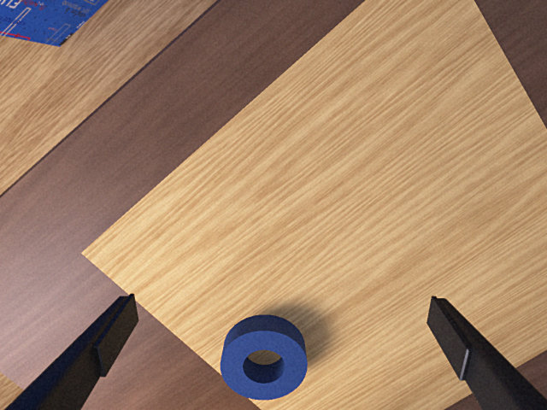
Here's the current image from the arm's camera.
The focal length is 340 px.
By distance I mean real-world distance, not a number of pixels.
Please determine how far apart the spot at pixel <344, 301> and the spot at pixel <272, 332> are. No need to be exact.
~6 centimetres

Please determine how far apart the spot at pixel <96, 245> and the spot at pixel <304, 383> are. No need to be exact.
~20 centimetres

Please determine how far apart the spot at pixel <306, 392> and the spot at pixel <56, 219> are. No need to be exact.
~24 centimetres

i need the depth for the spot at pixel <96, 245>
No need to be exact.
~25 centimetres

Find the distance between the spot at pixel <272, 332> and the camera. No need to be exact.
~25 centimetres

